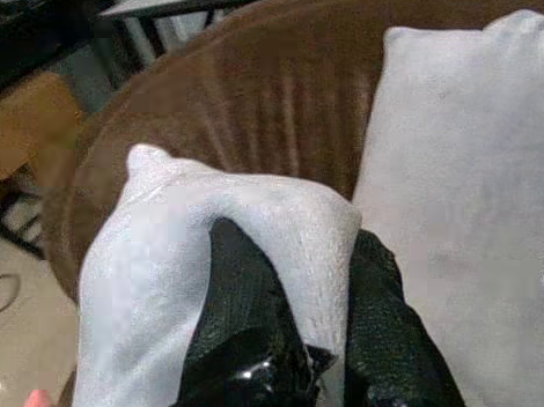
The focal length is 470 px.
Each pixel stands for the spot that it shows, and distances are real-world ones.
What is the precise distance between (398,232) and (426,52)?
0.169 metres

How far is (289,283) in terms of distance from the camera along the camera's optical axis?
0.215 ft

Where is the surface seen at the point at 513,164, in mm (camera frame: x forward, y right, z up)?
(336, 169, 27)

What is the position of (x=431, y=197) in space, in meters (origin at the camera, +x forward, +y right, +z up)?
(0.375, 0.125, 0.005)

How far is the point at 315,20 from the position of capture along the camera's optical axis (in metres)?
0.606

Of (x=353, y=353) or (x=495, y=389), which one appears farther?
(x=495, y=389)

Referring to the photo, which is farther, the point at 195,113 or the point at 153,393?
the point at 195,113

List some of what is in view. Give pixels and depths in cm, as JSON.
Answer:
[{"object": "fabric", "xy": [237, 217], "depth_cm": 8.5}]

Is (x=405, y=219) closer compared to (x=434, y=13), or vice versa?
(x=405, y=219)

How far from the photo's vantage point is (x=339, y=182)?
618mm

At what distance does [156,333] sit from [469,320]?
0.307 m

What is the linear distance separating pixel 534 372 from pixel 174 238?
1.086ft

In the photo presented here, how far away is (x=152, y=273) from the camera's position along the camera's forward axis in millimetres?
103

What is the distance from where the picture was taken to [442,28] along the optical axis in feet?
1.698

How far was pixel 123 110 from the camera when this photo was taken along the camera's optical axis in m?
0.674

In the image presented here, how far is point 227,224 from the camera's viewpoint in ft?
0.285

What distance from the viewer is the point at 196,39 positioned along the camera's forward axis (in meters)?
0.700

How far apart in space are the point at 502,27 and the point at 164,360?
1.280ft
